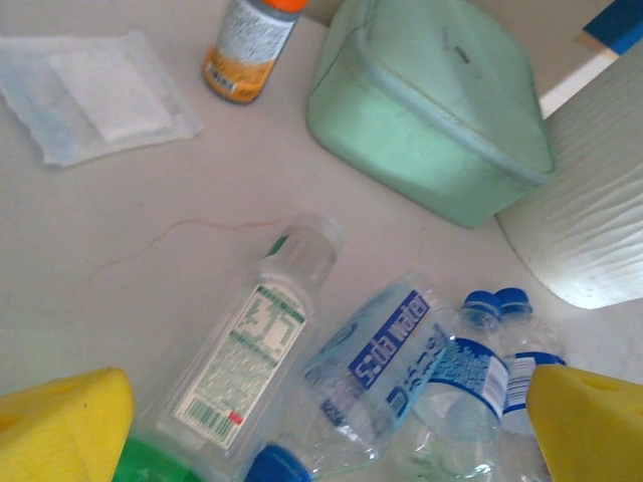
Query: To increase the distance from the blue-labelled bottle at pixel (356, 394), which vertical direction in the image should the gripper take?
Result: up
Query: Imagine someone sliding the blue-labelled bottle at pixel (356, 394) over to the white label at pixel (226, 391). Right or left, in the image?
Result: left
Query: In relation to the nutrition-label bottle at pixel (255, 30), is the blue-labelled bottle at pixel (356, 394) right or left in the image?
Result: right
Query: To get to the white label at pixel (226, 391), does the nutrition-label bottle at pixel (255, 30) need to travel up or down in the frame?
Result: down
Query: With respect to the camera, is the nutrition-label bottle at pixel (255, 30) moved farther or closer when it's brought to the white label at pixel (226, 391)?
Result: closer
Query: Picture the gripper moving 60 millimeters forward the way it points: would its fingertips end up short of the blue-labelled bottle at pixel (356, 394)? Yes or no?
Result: yes
